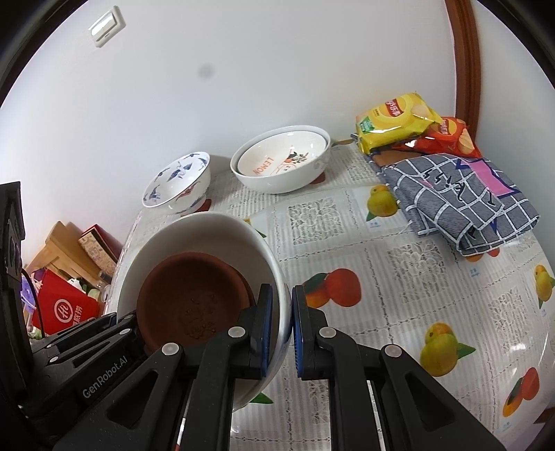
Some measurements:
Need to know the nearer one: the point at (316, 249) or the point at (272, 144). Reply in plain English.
Comparing the point at (316, 249) and the point at (272, 144), the smaller distance from the camera belongs to the point at (316, 249).
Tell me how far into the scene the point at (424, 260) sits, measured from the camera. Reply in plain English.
Relative to the camera, the point at (424, 260) sits at a depth of 23.9 centimeters.
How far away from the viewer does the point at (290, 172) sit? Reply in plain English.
From the lens, the point at (290, 172) is about 31.9 centimeters away.
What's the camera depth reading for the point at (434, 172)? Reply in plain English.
Measured from the camera, the point at (434, 172) is 27.3 centimeters away.
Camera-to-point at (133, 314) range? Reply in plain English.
The distance from the camera to the point at (133, 314) is 10.9 centimeters.
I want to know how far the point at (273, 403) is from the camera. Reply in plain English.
By my estimate, the point at (273, 403) is 18.7 centimeters from the camera.
